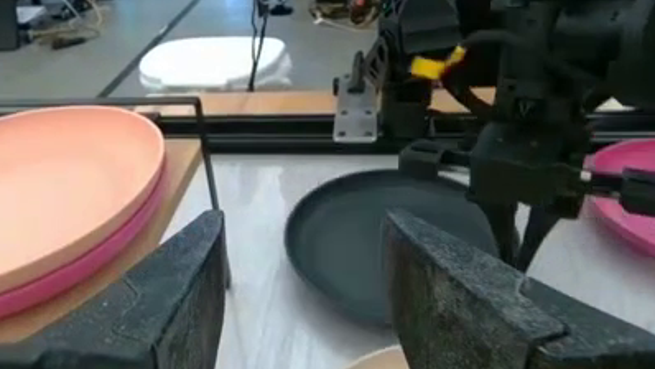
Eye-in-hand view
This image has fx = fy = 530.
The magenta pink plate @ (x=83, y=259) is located 6.8 inches from the end effector's fingertips.
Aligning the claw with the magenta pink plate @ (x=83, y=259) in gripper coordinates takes 3.7 inches left and 3.1 inches down.
